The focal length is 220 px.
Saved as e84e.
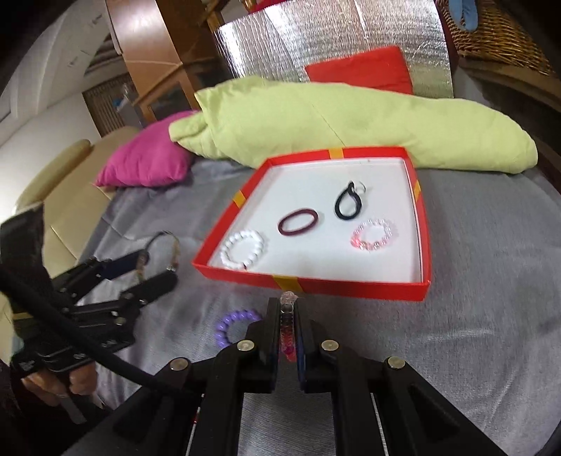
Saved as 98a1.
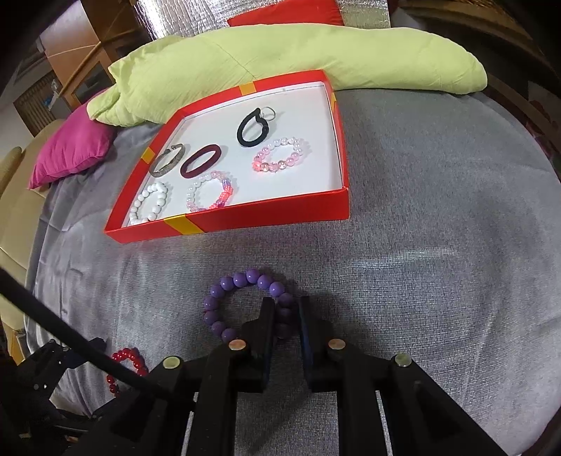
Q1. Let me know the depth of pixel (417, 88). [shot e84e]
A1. 54.7 cm

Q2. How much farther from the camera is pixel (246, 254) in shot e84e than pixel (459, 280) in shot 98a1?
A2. 17.0 cm

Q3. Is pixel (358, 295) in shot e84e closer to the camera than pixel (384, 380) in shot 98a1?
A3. no

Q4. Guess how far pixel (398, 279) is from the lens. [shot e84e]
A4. 18.2 cm

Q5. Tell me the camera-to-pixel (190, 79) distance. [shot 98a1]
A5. 26.6 cm

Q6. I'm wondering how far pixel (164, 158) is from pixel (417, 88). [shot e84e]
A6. 94.3 cm

